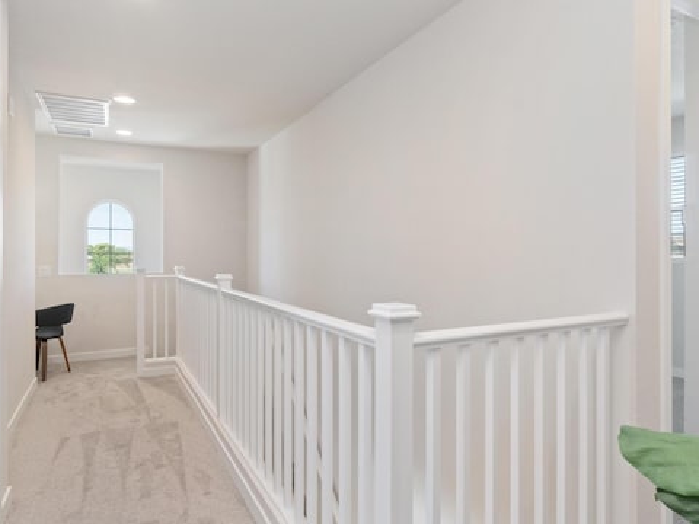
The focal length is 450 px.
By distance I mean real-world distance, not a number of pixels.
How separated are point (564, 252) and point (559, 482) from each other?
78 cm

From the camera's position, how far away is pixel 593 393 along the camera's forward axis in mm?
1526

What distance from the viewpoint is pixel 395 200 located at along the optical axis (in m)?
2.66

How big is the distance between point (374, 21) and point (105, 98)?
228 centimetres

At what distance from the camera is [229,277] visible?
266 cm

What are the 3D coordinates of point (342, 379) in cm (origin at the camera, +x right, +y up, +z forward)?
(-2, -35, 133)

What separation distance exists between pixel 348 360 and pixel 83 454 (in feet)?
6.73

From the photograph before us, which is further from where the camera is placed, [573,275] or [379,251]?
[379,251]

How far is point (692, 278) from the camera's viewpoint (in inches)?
88.3

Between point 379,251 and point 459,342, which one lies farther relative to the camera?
point 379,251

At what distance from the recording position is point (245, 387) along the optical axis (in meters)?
2.24

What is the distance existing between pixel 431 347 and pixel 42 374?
4.05 meters

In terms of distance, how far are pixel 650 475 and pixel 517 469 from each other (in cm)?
84

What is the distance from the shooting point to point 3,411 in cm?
184

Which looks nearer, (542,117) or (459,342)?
(459,342)

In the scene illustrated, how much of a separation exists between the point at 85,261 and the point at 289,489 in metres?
5.61

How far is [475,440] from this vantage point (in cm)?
198

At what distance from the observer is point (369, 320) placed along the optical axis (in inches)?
117

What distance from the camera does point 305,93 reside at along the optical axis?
3.41 metres

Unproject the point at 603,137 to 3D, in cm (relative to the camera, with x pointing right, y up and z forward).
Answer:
(86, 42, 156)

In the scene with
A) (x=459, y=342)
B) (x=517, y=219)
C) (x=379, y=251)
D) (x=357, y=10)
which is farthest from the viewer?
(x=379, y=251)

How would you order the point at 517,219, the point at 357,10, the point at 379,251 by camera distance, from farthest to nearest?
the point at 379,251 > the point at 357,10 > the point at 517,219

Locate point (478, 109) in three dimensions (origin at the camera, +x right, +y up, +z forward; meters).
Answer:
(0.58, 0.69, 2.06)
